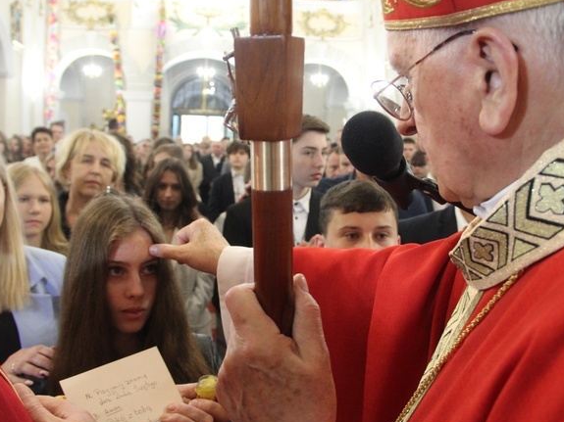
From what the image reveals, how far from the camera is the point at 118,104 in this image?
15622mm

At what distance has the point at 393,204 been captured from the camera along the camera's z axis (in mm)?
2710

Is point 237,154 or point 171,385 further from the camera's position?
point 237,154

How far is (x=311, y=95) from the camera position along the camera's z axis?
19731 millimetres

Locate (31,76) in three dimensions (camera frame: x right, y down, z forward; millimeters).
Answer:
(-5356, -2880, 13779)

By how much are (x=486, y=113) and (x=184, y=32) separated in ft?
52.1

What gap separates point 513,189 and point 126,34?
1601cm

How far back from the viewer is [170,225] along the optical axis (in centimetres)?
345

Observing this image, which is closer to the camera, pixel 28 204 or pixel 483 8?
pixel 483 8

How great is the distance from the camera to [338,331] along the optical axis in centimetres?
148

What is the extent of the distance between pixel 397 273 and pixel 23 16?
531 inches

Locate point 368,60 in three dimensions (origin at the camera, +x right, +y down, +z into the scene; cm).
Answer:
(213, -373, 1566)

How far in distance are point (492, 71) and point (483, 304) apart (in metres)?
0.36

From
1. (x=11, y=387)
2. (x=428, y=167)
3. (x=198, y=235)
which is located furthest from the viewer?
(x=428, y=167)

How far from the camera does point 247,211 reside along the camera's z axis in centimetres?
352

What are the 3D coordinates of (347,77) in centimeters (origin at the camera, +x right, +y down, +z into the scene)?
(167, -339, 1613)

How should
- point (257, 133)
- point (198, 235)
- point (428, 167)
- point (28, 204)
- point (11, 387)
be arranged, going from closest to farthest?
point (257, 133), point (11, 387), point (198, 235), point (28, 204), point (428, 167)

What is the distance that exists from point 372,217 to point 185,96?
19289 millimetres

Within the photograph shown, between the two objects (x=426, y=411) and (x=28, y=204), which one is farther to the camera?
(x=28, y=204)

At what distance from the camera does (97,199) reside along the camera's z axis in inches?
83.3

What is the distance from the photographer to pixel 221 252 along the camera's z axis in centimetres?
167

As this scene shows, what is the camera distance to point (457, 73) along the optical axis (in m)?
0.96

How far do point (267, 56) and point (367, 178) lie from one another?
3123mm
